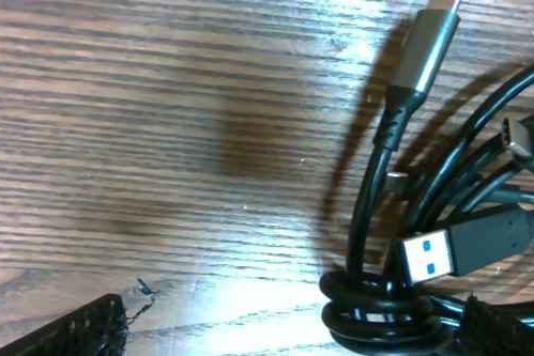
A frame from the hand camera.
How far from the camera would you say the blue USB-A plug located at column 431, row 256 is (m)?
about 0.087 m

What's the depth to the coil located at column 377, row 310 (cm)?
about 9.8 cm

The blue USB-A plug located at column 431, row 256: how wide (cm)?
about 1.2 cm

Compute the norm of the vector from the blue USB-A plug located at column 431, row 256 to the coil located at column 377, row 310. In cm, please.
about 2.3 cm

